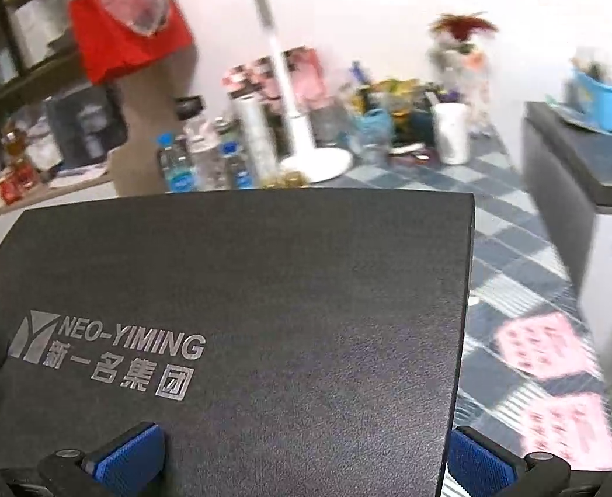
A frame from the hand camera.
how much deeper in the frame is the spot at pixel [575, 287] than the spot at pixel [212, 202]
Answer in inches.
Answer: 23.3 inches
How far back from the lens is the spot at pixel [310, 34]? Answer in inches.
Answer: 44.6 inches
What is the direct line distance between the spot at pixel [599, 173] and the spot at pixel [100, 127]? Answer in inches.
Answer: 47.3 inches
